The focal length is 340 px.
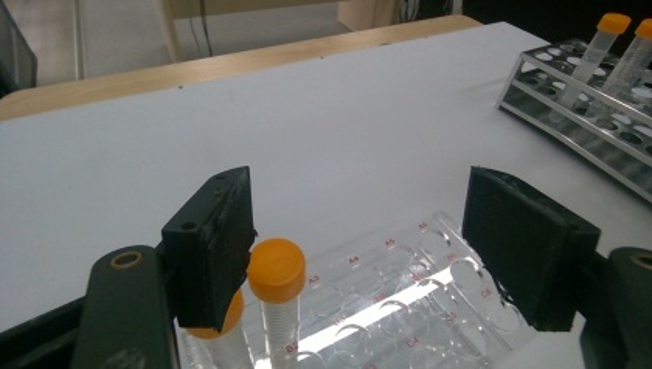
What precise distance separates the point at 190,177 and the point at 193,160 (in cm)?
2.3

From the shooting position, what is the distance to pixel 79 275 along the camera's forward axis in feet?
0.776

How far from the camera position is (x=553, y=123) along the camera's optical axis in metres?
0.373

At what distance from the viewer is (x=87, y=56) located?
1841mm

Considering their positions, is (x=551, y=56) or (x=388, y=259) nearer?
(x=388, y=259)

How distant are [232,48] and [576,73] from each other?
1.882 meters

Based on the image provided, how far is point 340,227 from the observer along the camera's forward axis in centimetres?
28.2

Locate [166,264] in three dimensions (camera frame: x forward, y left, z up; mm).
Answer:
(68, 33, -16)

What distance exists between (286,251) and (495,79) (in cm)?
47.2

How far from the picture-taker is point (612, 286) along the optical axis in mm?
60

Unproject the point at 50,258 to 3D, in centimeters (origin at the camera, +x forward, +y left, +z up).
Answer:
(24.5, 20.3, -5.4)

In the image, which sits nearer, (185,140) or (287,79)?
(185,140)

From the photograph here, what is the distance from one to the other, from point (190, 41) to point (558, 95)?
1551mm

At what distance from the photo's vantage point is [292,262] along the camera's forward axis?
0.384 ft

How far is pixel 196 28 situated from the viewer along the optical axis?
147.3 centimetres

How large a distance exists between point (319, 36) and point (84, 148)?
200.0cm

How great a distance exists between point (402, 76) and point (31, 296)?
0.448m

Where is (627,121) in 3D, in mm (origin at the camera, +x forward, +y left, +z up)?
(334, -300, 62)

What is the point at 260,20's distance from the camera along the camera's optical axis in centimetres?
221.8

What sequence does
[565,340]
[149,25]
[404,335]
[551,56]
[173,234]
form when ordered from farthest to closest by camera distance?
[149,25] > [551,56] > [565,340] > [404,335] > [173,234]

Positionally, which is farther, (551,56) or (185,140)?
(551,56)

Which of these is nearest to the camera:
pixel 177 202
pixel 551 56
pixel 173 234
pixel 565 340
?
pixel 173 234

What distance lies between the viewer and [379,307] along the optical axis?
163 millimetres
